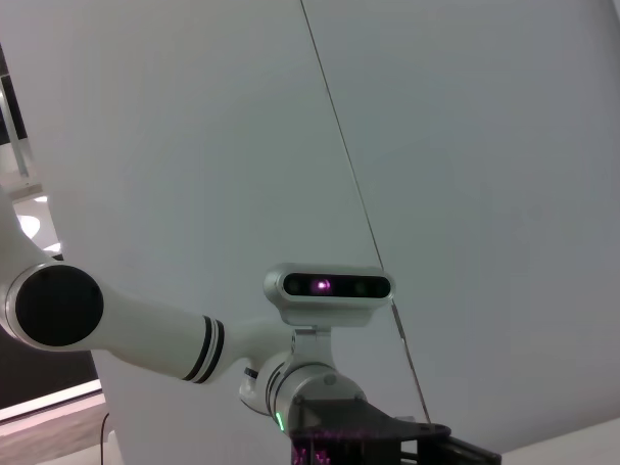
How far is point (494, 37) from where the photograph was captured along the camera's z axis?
2.596 ft

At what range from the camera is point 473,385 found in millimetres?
781

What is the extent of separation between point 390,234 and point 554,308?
0.738 feet

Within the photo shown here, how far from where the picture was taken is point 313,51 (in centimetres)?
80.4

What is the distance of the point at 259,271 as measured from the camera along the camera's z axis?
0.79 m

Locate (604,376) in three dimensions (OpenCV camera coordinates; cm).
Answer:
(37.1, 18.2, 78.1)

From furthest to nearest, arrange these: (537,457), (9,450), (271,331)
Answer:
1. (9,450)
2. (537,457)
3. (271,331)

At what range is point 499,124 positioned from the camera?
31.07 inches

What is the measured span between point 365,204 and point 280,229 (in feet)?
0.37

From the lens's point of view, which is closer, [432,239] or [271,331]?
[271,331]

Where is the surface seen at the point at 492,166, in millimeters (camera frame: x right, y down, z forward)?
(234, -85, 788)

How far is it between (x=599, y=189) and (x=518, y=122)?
13.2 centimetres

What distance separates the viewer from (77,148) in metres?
0.81

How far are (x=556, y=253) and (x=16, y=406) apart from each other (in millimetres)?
4898

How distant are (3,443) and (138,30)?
4.88 m

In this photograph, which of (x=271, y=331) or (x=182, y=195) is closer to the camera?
(x=271, y=331)

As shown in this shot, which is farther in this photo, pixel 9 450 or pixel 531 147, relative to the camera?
pixel 9 450

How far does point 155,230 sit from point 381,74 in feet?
1.16

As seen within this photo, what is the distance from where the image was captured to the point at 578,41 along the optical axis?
784mm

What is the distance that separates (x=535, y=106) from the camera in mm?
787

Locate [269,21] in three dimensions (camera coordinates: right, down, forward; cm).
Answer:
(-5.3, -27.4, 80.8)

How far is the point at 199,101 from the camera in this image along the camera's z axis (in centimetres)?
81.0

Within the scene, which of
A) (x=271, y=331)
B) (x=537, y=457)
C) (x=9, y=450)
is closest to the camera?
(x=271, y=331)
